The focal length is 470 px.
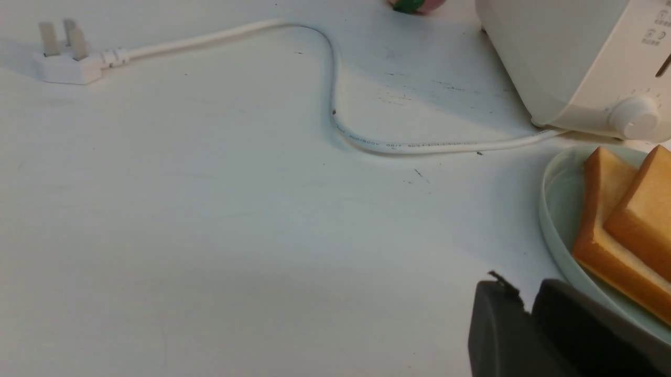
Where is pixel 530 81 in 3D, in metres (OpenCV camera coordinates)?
(0.153, -0.090, 0.379)

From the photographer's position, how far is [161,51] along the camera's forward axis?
0.350 m

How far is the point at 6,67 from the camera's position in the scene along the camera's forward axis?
0.303 m

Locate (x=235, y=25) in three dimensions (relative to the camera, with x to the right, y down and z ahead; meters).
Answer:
(-0.087, -0.143, 0.404)

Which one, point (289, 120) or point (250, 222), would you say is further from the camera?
point (289, 120)

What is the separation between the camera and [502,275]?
267 mm

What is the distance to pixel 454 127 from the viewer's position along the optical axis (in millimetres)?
366

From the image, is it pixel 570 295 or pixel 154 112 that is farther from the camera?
pixel 154 112

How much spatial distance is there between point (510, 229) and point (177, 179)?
0.202 metres

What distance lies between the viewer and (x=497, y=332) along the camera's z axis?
0.092 meters

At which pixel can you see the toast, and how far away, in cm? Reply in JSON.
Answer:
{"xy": [603, 235], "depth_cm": 26.5}

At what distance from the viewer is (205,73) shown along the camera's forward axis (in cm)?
34.6

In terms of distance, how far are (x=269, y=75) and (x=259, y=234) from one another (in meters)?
0.159

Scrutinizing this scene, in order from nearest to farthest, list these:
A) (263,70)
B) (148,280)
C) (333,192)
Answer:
(148,280), (333,192), (263,70)

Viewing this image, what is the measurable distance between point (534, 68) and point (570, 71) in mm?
39

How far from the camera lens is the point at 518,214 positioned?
0.309 metres

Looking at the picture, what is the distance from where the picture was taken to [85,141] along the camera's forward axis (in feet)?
0.892
